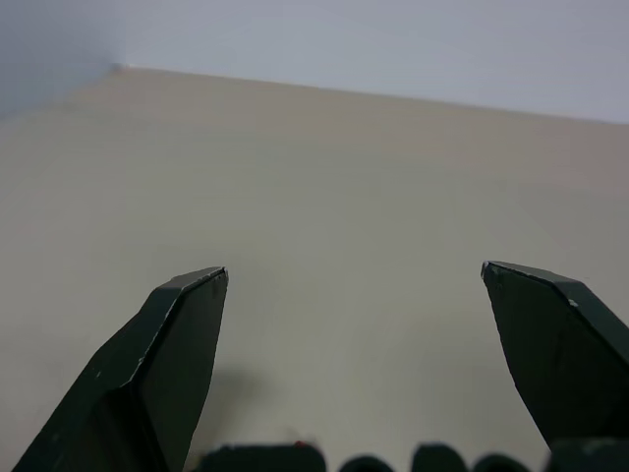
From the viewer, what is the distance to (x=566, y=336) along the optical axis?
0.231 ft

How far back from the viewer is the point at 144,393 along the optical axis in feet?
0.197

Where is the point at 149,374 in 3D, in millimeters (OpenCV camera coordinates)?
(-25, 22, 61)

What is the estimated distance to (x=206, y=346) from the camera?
0.088 meters

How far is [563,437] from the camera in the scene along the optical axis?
7.2 centimetres

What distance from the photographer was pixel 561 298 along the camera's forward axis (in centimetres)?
7.2

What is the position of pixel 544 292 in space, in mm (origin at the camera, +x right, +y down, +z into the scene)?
(47, 11, 77)

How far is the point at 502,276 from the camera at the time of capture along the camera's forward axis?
0.093m

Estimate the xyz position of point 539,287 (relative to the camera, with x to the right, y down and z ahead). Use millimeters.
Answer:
(47, 11, 79)

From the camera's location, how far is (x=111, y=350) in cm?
6.3

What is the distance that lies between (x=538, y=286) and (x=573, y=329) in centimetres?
1.2

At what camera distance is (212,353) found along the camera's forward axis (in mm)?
92

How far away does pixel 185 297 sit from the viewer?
0.075m

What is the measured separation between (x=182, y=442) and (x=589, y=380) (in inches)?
2.87
